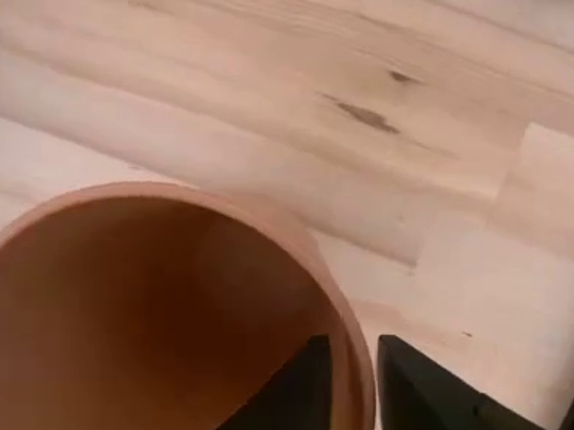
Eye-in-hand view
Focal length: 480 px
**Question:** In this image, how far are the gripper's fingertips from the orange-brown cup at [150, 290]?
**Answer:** roughly 9.6 centimeters

